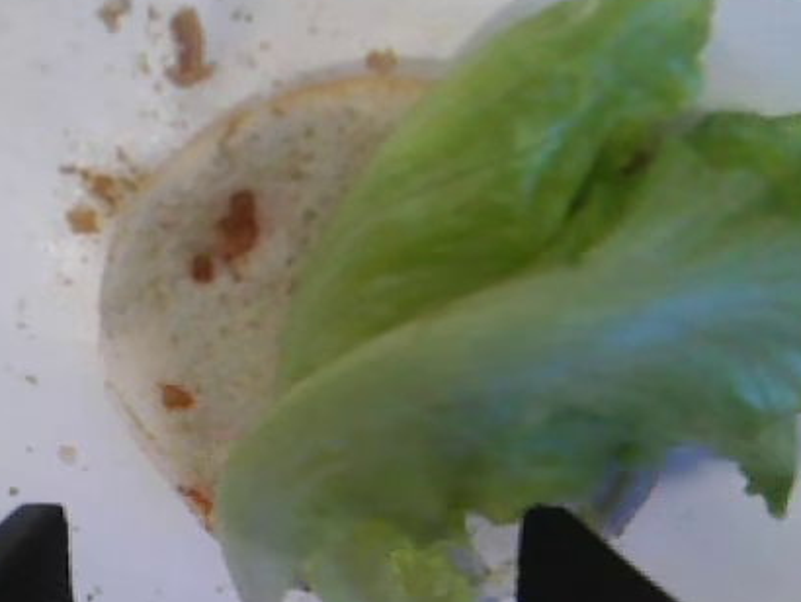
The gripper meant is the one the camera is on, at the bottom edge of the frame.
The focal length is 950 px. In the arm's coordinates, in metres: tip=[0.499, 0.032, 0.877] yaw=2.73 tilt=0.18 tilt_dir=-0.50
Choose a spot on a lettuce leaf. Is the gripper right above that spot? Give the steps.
Lettuce leaf: at (471, 188)
Where the gripper would land: (322, 486)
Gap right in the picture ≈ 0.018 m
Gap up in the picture ≈ 0.046 m
Picture right, in the arm's axes = (cos(yaw), sin(yaw)) = (cos(2.73), sin(2.73)) = (-0.916, 0.400)
Picture up, in the arm's axes = (-sin(yaw), cos(yaw)) = (-0.400, -0.916)
Move = gap right × picture right + gap up × picture up = 0.018 × (-0.916, 0.400) + 0.046 × (-0.400, -0.916) = (-0.035, -0.035) m
New position = tip + move = (0.499, 0.032) + (-0.035, -0.035) = (0.464, -0.003) m
Distance to move = √((-0.035)² + (-0.035)²) = 0.049 m
Lined up (within 0.02 m)? 0.049 ≥ 0.02, so no
